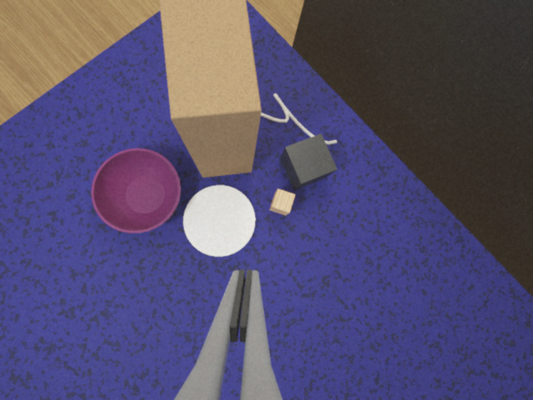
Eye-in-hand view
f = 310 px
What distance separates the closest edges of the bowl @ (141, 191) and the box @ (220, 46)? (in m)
0.025 metres.
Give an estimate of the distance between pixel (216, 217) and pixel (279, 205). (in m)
0.085 metres.
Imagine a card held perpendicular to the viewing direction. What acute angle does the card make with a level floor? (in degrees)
10 deg.
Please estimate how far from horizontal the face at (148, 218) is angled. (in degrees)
40 deg.
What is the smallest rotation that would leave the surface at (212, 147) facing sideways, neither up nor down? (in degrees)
0 deg.
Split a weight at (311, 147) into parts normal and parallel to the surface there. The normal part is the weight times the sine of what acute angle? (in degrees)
90 deg.
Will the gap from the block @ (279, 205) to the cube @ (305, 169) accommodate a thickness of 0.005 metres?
Yes.
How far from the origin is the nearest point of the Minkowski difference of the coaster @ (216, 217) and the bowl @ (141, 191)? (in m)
0.018 metres.
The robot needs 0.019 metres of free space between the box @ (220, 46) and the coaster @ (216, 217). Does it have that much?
No.
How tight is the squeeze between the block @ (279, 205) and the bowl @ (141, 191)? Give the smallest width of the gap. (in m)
0.110 metres.
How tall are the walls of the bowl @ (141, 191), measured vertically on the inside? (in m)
0.034 metres.
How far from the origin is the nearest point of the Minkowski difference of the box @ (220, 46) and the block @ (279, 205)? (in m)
0.042 metres.
